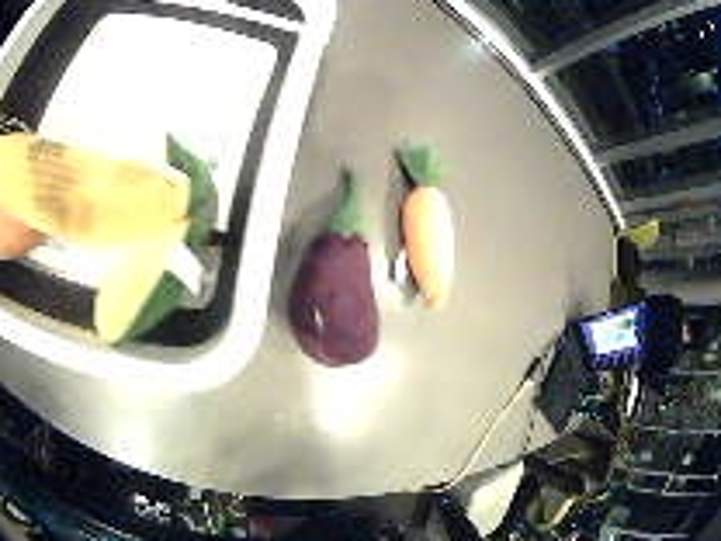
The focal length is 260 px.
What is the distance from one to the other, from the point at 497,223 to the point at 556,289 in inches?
12.35

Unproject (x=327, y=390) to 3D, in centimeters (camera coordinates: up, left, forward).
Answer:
(-14.8, 4.0, 31.0)

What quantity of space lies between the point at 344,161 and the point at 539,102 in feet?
6.670

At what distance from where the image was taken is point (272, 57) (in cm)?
23.2

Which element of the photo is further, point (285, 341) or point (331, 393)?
point (331, 393)

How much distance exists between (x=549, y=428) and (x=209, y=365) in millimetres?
925

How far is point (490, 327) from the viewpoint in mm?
447

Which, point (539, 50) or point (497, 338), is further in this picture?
point (539, 50)

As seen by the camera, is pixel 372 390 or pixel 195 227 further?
pixel 372 390

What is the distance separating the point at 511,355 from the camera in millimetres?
485

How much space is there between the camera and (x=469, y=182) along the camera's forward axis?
417mm

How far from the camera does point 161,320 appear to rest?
0.576 feet

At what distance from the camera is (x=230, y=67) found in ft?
0.705

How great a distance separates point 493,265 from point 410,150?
10.37 inches

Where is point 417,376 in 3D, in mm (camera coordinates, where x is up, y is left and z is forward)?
(-157, -83, 371)

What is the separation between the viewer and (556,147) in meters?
0.613

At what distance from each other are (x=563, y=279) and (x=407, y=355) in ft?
1.802

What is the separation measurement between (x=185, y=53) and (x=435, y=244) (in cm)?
37.1

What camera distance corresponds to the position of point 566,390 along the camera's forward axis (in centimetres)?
62.5

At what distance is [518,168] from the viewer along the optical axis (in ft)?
1.632

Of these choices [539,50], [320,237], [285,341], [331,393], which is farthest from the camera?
[539,50]

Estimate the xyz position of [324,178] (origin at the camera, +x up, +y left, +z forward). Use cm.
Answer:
(11.0, 4.4, 30.0)

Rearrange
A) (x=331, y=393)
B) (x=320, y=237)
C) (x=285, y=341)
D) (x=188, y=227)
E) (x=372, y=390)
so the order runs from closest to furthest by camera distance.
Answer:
(x=188, y=227), (x=320, y=237), (x=285, y=341), (x=331, y=393), (x=372, y=390)
